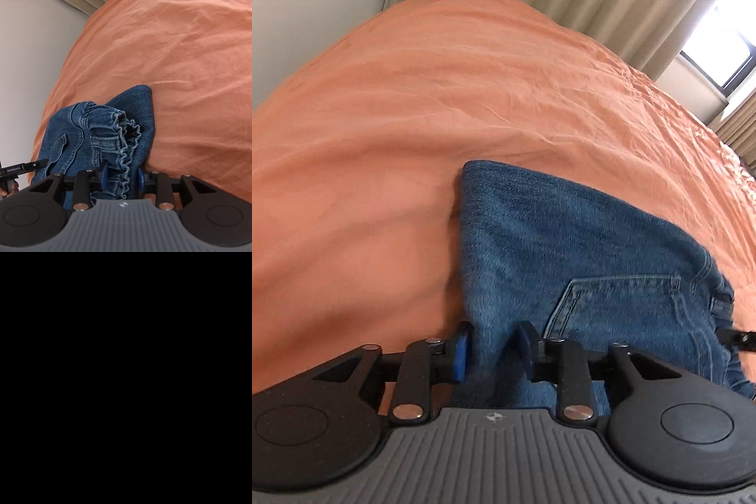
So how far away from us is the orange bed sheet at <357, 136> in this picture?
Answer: 162 millimetres
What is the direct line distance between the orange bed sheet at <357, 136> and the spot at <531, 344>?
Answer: 163 millimetres
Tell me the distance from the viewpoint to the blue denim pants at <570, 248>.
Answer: 172 millimetres
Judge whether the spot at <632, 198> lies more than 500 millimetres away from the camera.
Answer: No
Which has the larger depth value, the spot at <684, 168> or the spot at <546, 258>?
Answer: The spot at <684, 168>
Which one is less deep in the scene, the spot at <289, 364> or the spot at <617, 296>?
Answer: The spot at <289, 364>
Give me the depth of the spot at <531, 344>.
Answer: 113 millimetres
